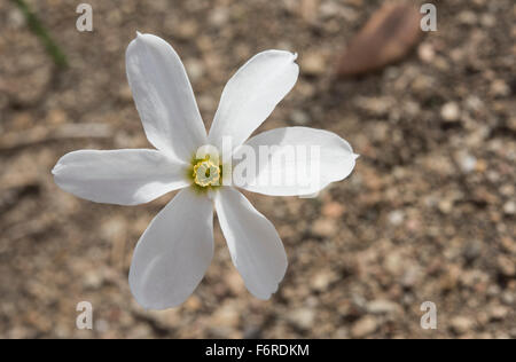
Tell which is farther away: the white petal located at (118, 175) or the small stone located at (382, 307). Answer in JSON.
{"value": "small stone"}

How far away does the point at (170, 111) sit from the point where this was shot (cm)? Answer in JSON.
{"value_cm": 9.5}

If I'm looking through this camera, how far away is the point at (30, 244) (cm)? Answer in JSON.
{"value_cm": 12.7}

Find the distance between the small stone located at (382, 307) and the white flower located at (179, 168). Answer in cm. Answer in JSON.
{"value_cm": 3.6}

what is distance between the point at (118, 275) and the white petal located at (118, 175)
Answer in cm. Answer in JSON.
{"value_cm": 3.6}

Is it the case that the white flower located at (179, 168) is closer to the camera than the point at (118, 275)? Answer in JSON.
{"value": true}

